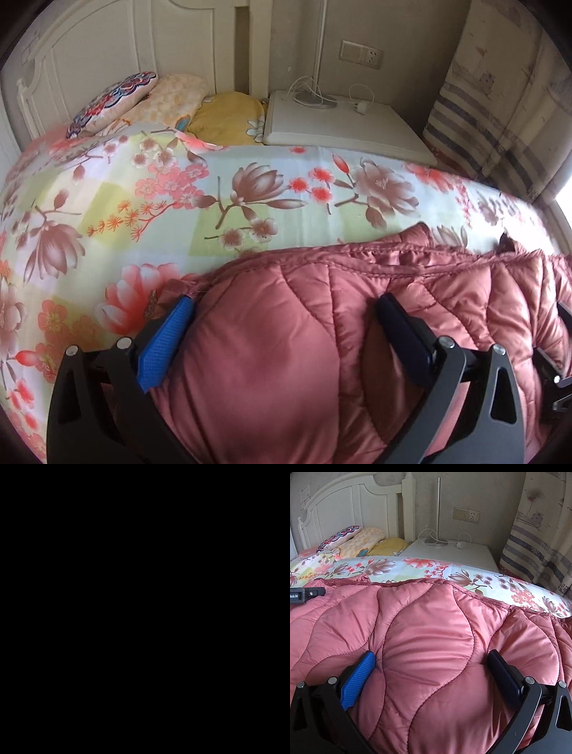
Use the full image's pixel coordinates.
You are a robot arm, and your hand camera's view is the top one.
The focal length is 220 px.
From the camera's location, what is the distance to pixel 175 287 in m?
0.116

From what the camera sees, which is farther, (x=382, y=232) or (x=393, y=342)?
(x=382, y=232)

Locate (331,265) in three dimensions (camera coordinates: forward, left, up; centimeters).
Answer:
(11.4, -2.5, -1.6)

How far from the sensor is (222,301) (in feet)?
0.335

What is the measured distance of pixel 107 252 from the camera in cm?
13.0

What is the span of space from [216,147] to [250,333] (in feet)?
0.690

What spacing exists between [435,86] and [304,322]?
3.705 feet

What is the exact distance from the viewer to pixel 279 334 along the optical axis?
87 millimetres

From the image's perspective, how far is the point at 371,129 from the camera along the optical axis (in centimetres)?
59.7

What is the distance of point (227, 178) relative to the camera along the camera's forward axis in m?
0.196

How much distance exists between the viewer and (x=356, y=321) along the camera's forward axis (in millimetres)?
98

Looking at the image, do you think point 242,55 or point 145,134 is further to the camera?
point 242,55

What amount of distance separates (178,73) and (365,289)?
3.067ft

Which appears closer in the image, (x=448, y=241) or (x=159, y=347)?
(x=159, y=347)

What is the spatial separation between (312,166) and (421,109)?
3.172 ft

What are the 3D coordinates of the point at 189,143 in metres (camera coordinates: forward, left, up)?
(0.217, 0.108, 0.103)

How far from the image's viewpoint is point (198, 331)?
0.093 m
